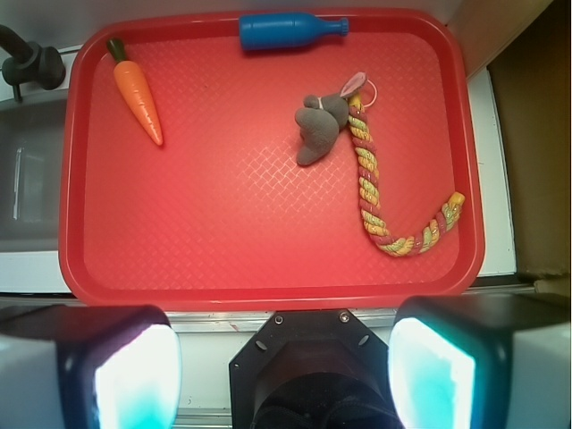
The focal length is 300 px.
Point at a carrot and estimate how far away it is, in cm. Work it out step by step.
Pixel: (137, 95)
Edge pixels: (123, 97), (148, 87)
Size in the image = √((148 − 123)² + (97 − 87)²) = 27 px
Physical size ≈ 2.7 cm
Distance from the camera = focal length × physical size ÷ size in the image = 300 × 2.7 ÷ 27 = 30.0 cm
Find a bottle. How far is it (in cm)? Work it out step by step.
Pixel: (288, 29)
Edge pixels: (239, 33), (348, 26)
Size in the image = √((348 − 239)² + (33 − 26)²) = 109 px
Physical size ≈ 11.1 cm
Distance from the camera = focal length × physical size ÷ size in the image = 300 × 11.1 ÷ 109 = 30.6 cm
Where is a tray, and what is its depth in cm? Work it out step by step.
Pixel: (224, 259)
Edge pixels: (64, 166), (475, 154)
Size in the image = √((475 − 64)² + (166 − 154)²) = 411 px
Physical size ≈ 40.8 cm
Distance from the camera = focal length × physical size ÷ size in the image = 300 × 40.8 ÷ 411 = 29.8 cm
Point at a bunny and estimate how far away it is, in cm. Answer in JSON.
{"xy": [319, 128], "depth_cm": 25.3}
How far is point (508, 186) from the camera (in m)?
0.29
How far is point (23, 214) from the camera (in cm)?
30.7
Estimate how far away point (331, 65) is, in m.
0.30
